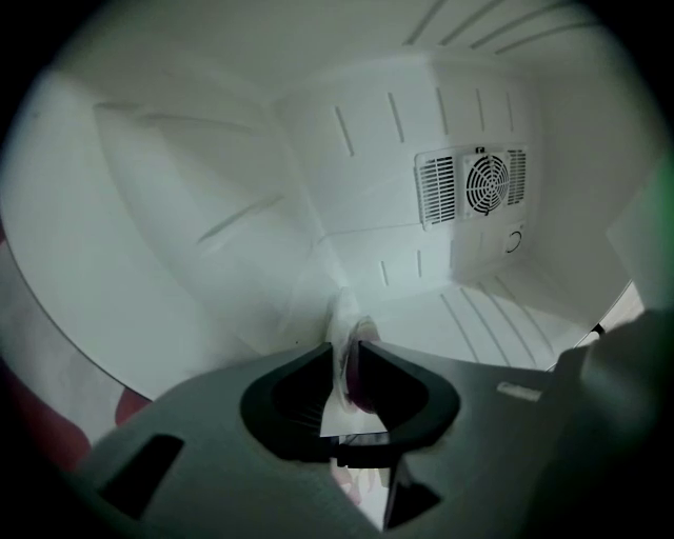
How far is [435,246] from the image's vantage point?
24.1 cm

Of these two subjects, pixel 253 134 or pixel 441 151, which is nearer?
pixel 253 134

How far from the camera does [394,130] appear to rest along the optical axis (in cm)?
14.4

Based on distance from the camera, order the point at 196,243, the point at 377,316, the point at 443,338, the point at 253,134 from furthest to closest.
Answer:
the point at 377,316 > the point at 443,338 > the point at 253,134 > the point at 196,243

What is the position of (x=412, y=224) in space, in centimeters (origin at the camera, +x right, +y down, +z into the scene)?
(10.7, -6.4, 21.9)

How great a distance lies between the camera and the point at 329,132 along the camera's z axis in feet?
0.483

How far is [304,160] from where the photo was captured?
16.6 centimetres

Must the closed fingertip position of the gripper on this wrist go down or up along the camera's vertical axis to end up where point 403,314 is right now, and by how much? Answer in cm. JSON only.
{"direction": "down", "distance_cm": 3.2}

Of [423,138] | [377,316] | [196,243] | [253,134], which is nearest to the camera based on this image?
[196,243]

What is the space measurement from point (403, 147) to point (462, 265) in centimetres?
24.0

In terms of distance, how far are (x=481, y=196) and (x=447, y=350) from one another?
23.9cm

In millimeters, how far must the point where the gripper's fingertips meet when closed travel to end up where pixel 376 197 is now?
175

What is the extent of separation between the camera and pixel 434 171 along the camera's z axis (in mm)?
171

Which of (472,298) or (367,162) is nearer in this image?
(367,162)

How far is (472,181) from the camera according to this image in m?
0.170

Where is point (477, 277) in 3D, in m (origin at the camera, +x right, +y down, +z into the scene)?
(0.276, 0.019, 0.260)

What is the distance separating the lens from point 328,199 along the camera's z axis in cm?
19.6

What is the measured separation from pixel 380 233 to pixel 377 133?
132mm

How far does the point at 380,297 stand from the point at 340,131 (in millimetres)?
277

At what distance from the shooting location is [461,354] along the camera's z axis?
184mm

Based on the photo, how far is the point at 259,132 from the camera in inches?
4.78

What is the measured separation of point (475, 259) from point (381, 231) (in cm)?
20.8

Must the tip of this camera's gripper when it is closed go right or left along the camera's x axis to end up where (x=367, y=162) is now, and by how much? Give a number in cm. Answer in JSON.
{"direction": "right", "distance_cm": 2.5}

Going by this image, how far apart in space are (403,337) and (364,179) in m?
0.247

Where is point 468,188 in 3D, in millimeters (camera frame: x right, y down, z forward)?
(184, -114, 178)

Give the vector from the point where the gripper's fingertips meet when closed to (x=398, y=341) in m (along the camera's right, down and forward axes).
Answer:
(0.089, 0.069, 0.130)

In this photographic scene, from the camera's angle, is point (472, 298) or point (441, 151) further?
point (472, 298)
